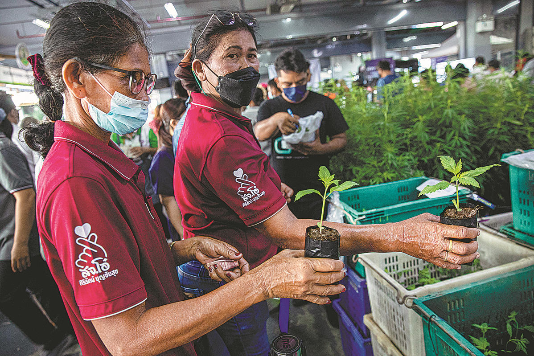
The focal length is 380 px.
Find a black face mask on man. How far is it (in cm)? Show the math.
Position in the image: (237, 86)
Opposite edges: (216, 92), (259, 79)
Apparent size = √((259 - 216)² + (92 - 79)²) = 45 px
True size ≈ 10.1 cm
Distance = focal length × true size / apparent size = 380 × 10.1 / 45 = 85.3 cm
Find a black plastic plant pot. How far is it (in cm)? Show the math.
Position in the image: (461, 222)
Opposite edges: (453, 205), (472, 265)
Apparent size = √((472 - 453)² + (265 - 205)²) = 63 px
True size ≈ 10.1 cm
Distance = focal length × true size / apparent size = 380 × 10.1 / 63 = 60.9 cm
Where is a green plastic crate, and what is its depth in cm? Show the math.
Position in the image: (389, 205)
Opposite edges: (345, 218), (468, 189)
Apparent size = √((468 - 345)² + (218 - 189)²) = 126 px
True size ≈ 43.7 cm
Distance = focal length × true size / apparent size = 380 × 43.7 / 126 = 131.8 cm
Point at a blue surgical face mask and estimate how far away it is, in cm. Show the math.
Position in the image: (120, 113)
Opposite edges: (88, 109), (148, 116)
Apparent size = √((148 - 88)² + (116 - 109)²) = 60 px
True size ≈ 9.8 cm
Distance = focal length × true size / apparent size = 380 × 9.8 / 60 = 62.1 cm
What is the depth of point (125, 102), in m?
0.62
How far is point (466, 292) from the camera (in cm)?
81.3
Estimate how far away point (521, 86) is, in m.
1.53
